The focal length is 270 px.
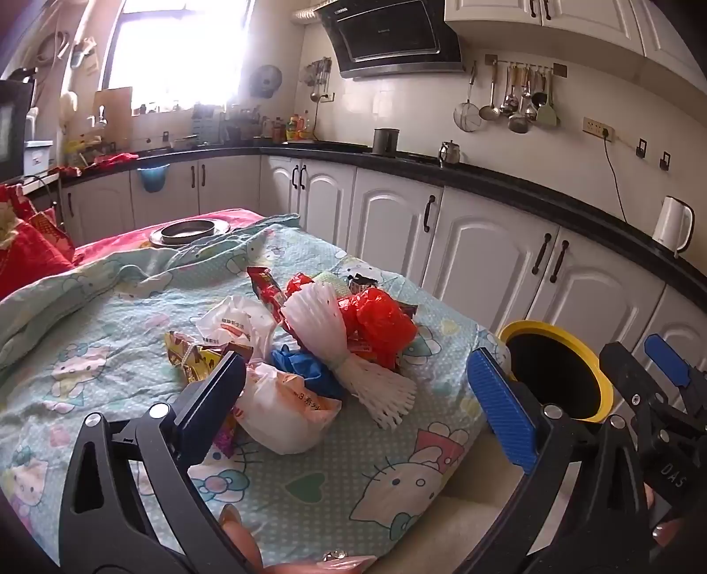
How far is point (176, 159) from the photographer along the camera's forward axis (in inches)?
45.01

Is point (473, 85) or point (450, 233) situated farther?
point (473, 85)

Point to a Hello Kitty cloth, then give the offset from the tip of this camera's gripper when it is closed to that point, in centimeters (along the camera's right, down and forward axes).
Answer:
[354, 477], offset (0.1, 11.2, 3.5)

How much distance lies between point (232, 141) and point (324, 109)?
737 mm

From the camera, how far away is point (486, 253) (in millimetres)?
765

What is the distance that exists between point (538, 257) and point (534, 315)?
0.184 metres

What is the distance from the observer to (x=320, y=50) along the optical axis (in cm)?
161.9

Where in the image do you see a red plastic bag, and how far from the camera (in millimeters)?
(380, 322), 226 millimeters

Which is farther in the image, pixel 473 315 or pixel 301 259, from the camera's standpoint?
pixel 473 315

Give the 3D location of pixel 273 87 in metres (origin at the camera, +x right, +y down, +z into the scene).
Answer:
(-0.653, -1.590, 1.752)

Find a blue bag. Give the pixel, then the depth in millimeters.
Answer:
(305, 367), 205 millimeters

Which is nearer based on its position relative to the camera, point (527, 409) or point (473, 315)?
point (527, 409)

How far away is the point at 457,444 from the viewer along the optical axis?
0.197m

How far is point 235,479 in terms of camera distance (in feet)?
0.480

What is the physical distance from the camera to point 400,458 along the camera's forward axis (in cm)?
18.3

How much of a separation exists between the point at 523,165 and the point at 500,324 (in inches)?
31.25

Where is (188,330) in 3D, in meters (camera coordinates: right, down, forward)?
(-0.189, 0.057, 0.270)

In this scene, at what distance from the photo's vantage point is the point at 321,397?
0.643 feet

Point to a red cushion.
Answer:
(27, 252)

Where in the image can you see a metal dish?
(190,232)

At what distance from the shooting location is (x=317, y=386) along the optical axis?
197 mm

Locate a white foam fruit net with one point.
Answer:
(336, 340)

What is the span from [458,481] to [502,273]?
26.68 inches
